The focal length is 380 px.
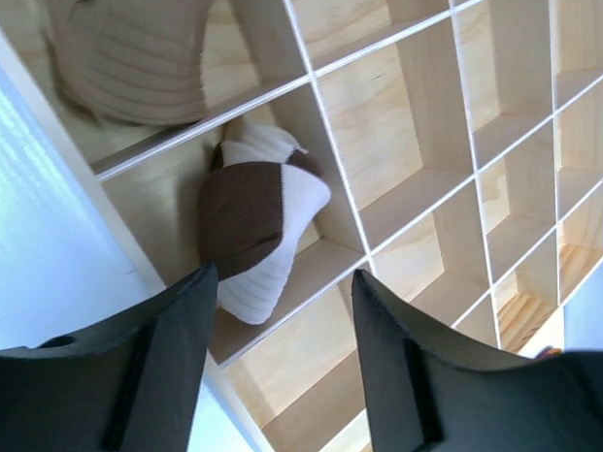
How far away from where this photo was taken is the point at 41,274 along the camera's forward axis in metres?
0.184

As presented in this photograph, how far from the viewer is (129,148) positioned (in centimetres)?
17.7

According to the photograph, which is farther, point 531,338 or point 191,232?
point 531,338

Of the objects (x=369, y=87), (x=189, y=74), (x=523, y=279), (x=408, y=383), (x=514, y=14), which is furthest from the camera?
(x=523, y=279)

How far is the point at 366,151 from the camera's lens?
0.894 ft

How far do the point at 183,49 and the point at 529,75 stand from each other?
0.290 metres

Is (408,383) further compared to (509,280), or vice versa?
(509,280)

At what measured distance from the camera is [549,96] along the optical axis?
30.8 cm

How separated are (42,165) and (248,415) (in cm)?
16.5

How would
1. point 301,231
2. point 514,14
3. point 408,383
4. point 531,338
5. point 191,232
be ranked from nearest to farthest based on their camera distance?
point 408,383 → point 301,231 → point 191,232 → point 514,14 → point 531,338

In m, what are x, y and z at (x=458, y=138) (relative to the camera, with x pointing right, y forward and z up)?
(0.110, 0.266, 0.061)

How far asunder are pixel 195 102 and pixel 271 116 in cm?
6.5

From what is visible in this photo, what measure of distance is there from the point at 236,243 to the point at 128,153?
0.061 m

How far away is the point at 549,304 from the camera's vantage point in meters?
0.416

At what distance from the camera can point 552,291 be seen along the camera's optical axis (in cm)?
40.5

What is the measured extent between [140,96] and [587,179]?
0.447 m

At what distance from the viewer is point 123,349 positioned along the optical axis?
0.071 m

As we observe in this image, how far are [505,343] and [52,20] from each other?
0.447 meters

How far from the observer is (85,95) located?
0.141m

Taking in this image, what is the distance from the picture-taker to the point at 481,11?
0.998 ft

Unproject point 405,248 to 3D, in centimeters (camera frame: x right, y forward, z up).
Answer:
(8.7, 31.8, -1.9)

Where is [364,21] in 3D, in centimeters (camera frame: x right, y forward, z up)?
(4.1, 24.7, 13.3)

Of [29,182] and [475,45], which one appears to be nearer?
[29,182]
